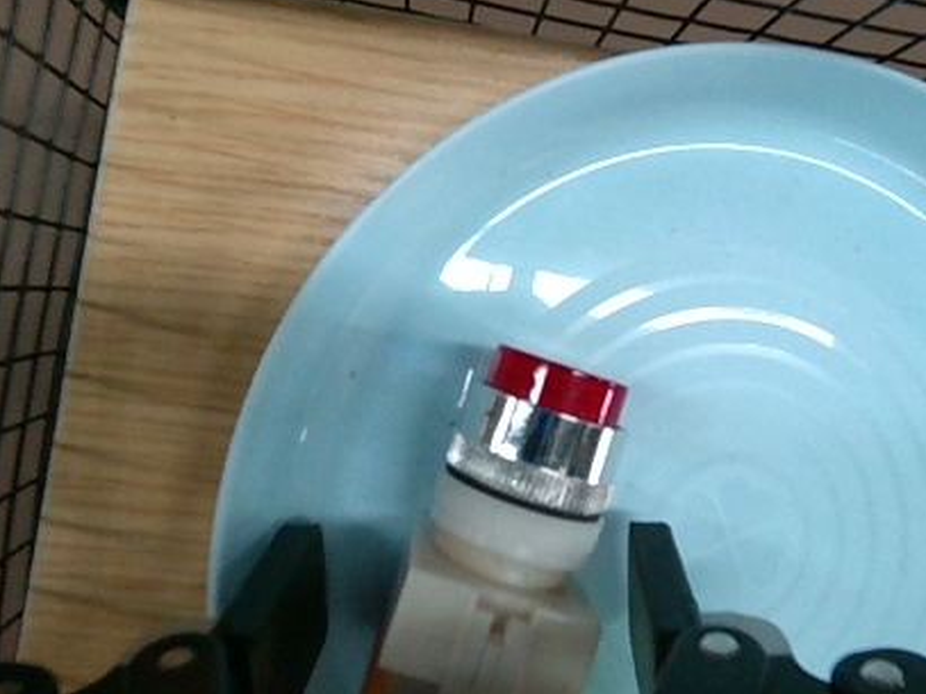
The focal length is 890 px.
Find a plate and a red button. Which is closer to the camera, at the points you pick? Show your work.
Plate: at (918, 424), depth ~ 18.3 cm
Red button: at (533, 378), depth ~ 13.9 cm
Depths: 13.9 < 18.3
Closer to the camera: red button
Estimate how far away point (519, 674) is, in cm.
13.1
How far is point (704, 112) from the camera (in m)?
0.167
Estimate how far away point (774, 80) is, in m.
0.165
